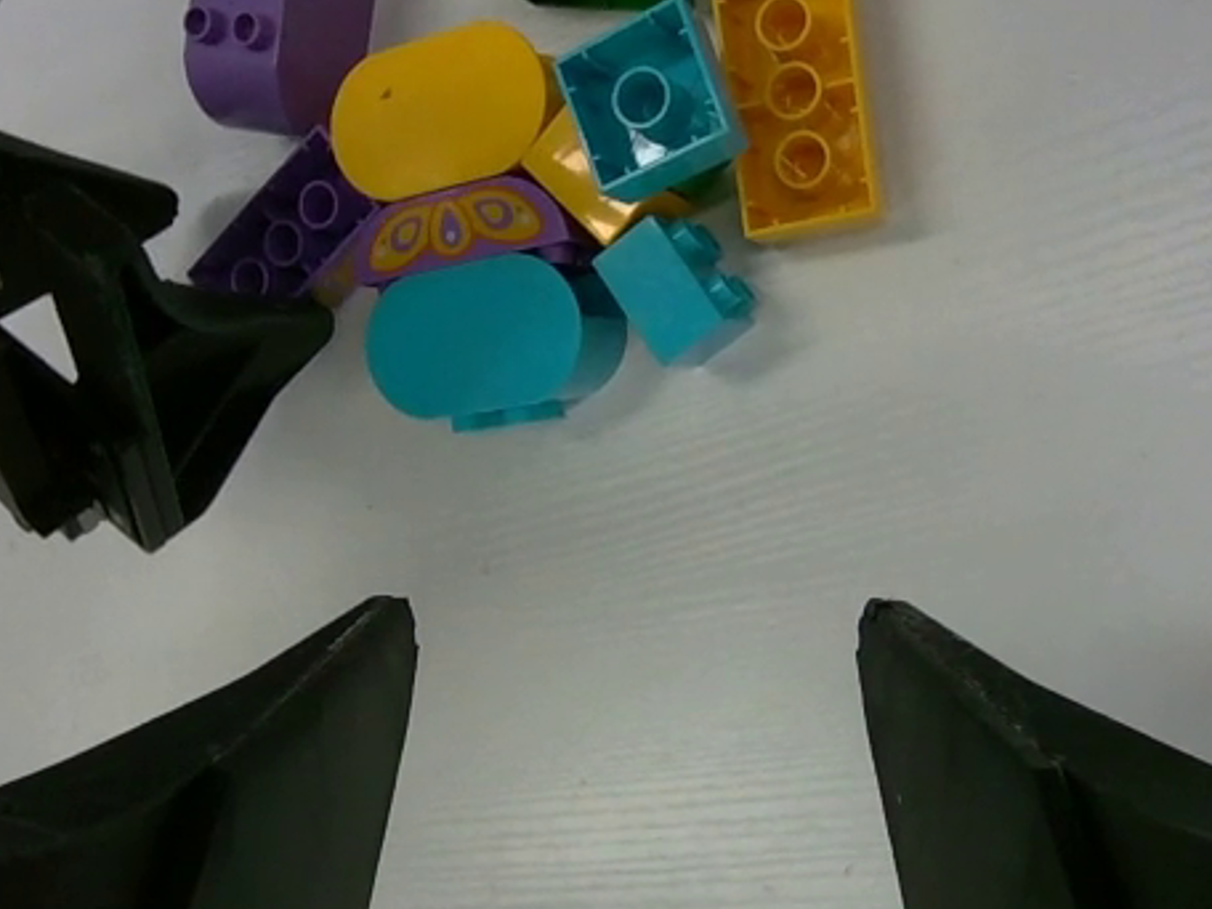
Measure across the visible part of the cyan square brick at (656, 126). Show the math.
Real span ≈ 3.5 cm
Endpoints: (618, 30), (680, 185)
Span in pixels = √((680 - 618)² + (185 - 30)²) = 167 px
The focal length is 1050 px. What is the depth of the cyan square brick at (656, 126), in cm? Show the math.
Depth = focal length × real span / span in pixels = 1050 × 3.5 / 167 = 22.0 cm
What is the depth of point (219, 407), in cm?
26.6
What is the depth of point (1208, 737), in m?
0.243
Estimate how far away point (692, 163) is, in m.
0.223
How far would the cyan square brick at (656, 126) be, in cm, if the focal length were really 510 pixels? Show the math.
Depth = focal length × real span / span in pixels = 510 × 3.5 / 167 = 10.7 cm
